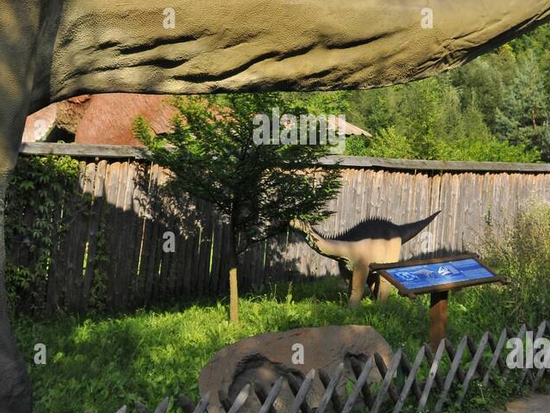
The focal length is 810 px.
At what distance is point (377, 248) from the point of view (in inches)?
403

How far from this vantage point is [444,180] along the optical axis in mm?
13788

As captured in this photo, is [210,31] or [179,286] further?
[179,286]

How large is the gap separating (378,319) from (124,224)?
10.8 ft

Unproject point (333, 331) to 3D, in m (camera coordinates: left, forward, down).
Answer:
(-0.47, 6.46, 0.98)

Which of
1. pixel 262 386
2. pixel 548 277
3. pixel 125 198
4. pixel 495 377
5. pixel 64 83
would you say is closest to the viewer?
pixel 64 83

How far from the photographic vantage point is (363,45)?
479cm

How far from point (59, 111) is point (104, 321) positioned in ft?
29.7

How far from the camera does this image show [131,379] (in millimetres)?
6583

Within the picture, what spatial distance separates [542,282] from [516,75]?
117 ft

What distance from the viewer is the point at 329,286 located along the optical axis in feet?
38.2

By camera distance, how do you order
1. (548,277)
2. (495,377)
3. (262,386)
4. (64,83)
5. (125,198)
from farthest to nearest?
(125,198) > (548,277) > (495,377) > (262,386) > (64,83)

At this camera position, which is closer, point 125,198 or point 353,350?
point 353,350

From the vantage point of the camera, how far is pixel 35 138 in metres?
18.1

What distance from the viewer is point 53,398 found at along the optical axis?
5.83 metres

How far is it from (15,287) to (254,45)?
18.3 ft

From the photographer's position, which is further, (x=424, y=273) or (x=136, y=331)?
(x=136, y=331)

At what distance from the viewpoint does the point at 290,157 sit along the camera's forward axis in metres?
9.27

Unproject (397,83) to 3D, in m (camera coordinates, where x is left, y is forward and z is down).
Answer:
(-0.78, 5.10, -0.78)

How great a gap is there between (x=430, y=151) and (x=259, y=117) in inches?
481

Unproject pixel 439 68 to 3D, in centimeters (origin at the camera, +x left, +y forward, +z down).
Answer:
(-103, 504, -87)

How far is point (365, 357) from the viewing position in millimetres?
6355

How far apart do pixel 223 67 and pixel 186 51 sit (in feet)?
0.79
